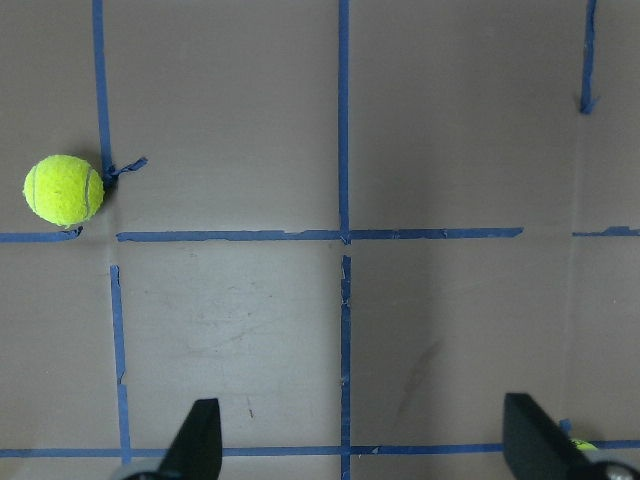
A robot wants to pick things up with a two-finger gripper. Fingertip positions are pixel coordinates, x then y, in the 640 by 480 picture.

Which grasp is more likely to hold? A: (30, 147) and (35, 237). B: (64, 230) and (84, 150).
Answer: B

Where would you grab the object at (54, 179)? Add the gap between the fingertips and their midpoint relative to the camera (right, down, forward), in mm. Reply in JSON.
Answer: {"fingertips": [[65, 145], [75, 235]], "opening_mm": 86, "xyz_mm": [-242, -46, 440]}

